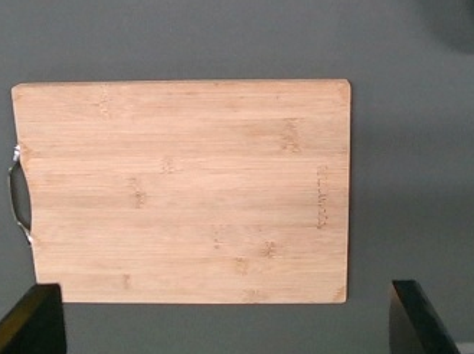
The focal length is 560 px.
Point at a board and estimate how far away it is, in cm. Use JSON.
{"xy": [183, 187], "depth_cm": 56.3}
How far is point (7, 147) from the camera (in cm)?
57.1
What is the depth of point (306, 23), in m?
0.534
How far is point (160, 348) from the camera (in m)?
0.619
